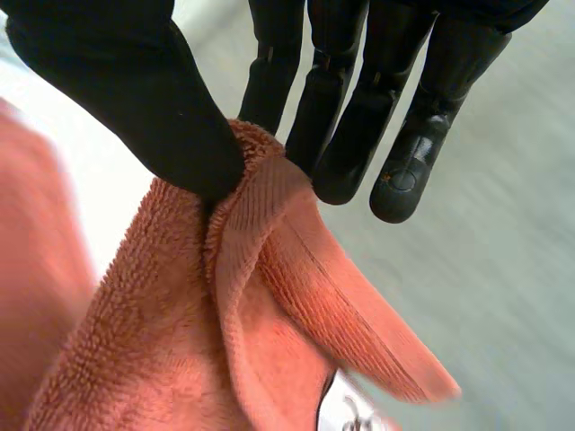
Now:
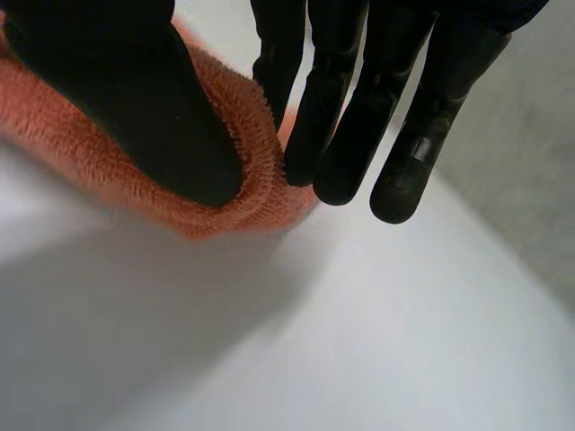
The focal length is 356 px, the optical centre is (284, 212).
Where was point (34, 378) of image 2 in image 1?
out of view
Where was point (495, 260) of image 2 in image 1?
out of view
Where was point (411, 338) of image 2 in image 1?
out of view
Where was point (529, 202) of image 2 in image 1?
out of view
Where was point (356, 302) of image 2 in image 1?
out of view
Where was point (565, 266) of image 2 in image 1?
out of view
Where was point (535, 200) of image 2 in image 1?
out of view
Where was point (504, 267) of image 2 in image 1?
out of view
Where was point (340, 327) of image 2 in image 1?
out of view
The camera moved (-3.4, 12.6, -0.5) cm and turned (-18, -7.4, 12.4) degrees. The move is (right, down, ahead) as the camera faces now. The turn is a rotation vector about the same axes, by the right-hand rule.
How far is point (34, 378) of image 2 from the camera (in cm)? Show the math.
In image 1: out of view, so can't triangulate
Depth by eye ≈ 14.5 cm
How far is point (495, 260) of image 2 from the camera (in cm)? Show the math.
In image 1: out of view, so can't triangulate
Depth by eye ≈ 49.8 cm
